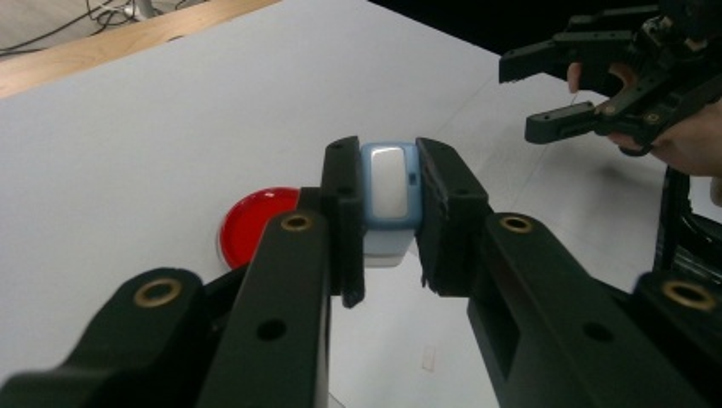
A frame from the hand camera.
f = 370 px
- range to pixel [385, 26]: 509 mm
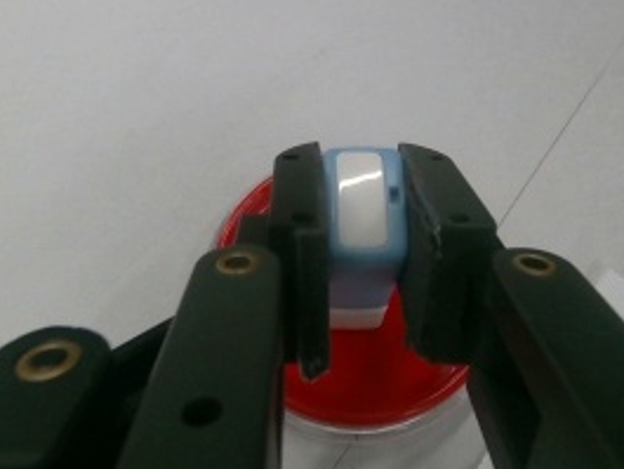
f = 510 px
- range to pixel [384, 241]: 99 mm
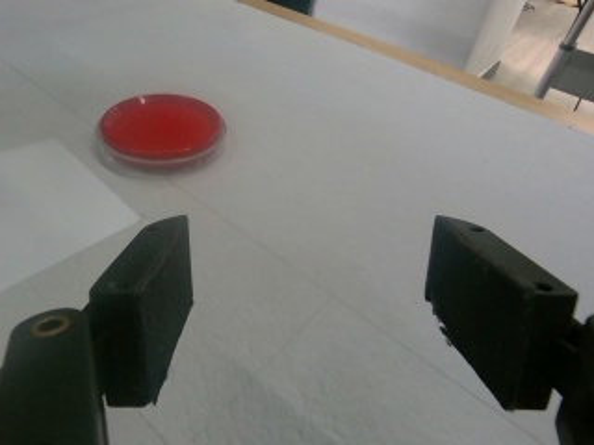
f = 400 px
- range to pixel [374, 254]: 212 mm
